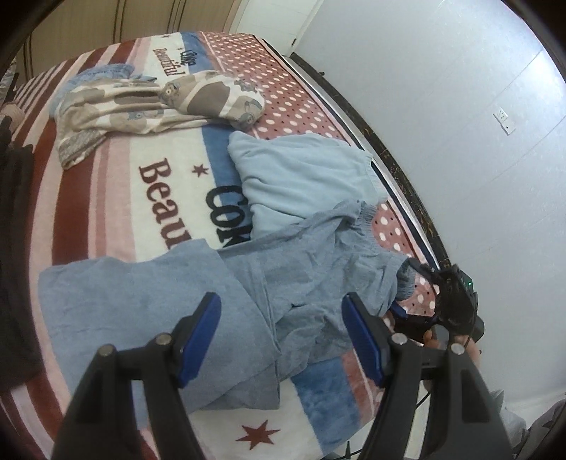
### Which one is farther, camera-wise: the surface at [354, 353] or the grey-blue pants near [226, 301]? Answer in a sentence.
I think the surface at [354, 353].

### Need depth of the folded light-blue garment near [301, 177] from the camera. Tell me briefly.
Roughly 33.7 cm from the viewpoint.

### Distance of the surface at [365, 285] from the lens? Tell me briefly.
Looks like 26.2 cm.

### Is it the case that the surface at [253, 263] lies farther from the camera than the surface at [227, 310]?
Yes

